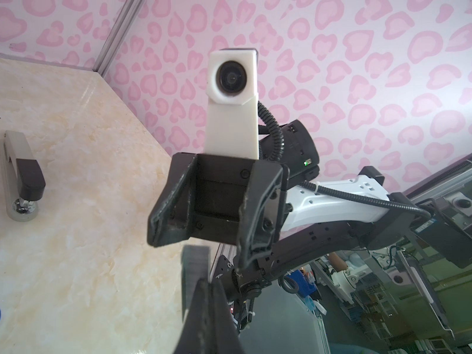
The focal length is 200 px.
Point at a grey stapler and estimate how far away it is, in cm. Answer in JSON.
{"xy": [23, 177], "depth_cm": 28.8}
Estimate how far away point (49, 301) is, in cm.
28.2
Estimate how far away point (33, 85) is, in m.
0.48
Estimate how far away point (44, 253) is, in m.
0.31
